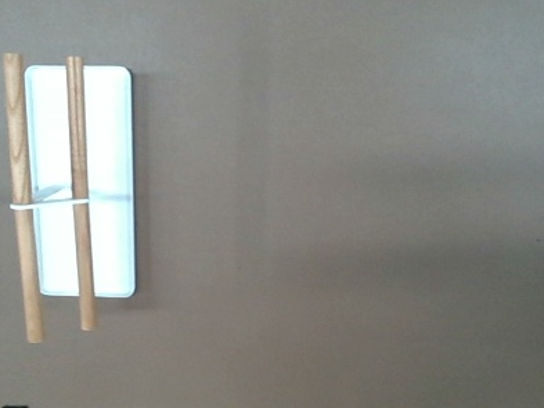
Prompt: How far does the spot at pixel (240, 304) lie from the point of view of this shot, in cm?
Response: Approximately 57.7 centimeters.

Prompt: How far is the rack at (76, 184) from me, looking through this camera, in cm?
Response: Approximately 44.5 centimeters.

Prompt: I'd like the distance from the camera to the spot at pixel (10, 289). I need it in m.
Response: Approximately 0.561 meters.

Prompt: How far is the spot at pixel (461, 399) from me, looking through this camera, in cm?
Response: Approximately 60.5 centimeters.

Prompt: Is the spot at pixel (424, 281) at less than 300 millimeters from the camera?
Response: No.

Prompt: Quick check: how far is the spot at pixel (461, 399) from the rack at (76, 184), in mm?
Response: Approximately 473 millimeters.

